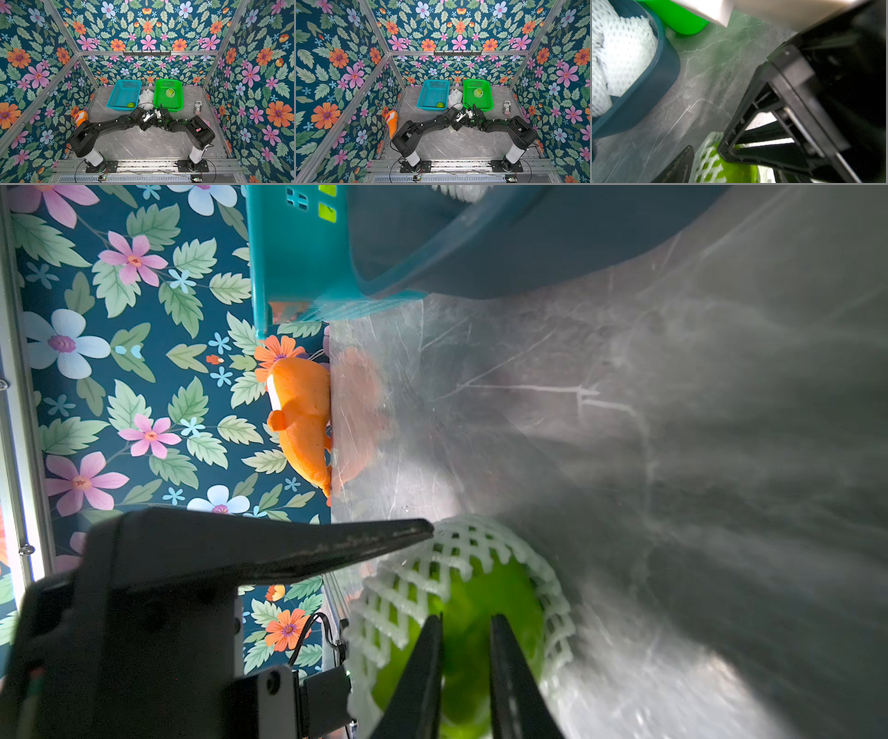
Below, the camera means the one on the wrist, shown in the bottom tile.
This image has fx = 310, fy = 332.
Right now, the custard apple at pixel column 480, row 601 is 1 cm from the gripper tips.
